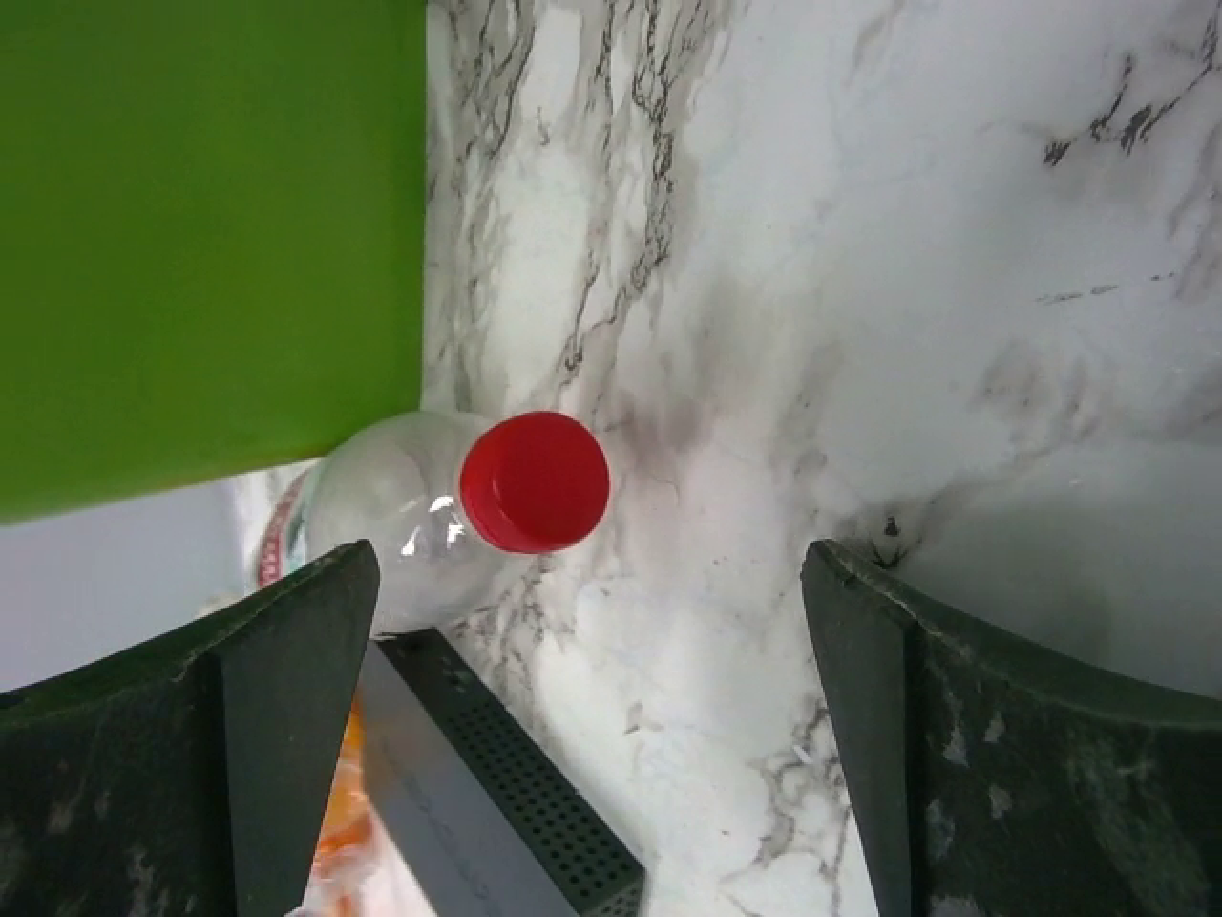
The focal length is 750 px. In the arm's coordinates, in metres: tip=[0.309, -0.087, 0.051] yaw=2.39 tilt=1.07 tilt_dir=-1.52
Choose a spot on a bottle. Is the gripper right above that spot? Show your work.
Bottle: pixel (510, 497)
Where the gripper would land: (724, 525)
Error right in the image ≈ -0.020 m
Error up in the image ≈ 0.010 m
Image right, in the arm's axes = (cos(yaw), sin(yaw)) = (cos(2.39), sin(2.39)) = (-0.731, 0.683)
Image up, in the arm's axes = (-sin(yaw), cos(yaw)) = (-0.683, -0.731)
Move = error right × image right + error up × image up = -0.020 × (-0.731, 0.683) + 0.010 × (-0.683, -0.731) = (0.008, -0.021) m
New position = tip + move = (0.309, -0.087) + (0.008, -0.021) = (0.317, -0.108) m
Distance to move = √(0.008² + (-0.021)²) = 0.022 m
Lined up (within 0.02 m)? 0.022 ≥ 0.02, so no
